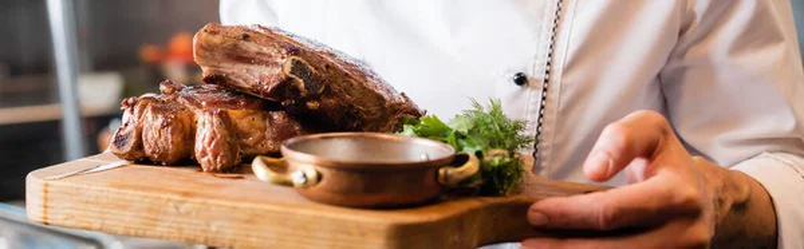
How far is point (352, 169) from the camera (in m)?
0.795
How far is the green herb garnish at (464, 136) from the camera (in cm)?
89.2
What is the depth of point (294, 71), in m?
0.948
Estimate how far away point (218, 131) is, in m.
0.938
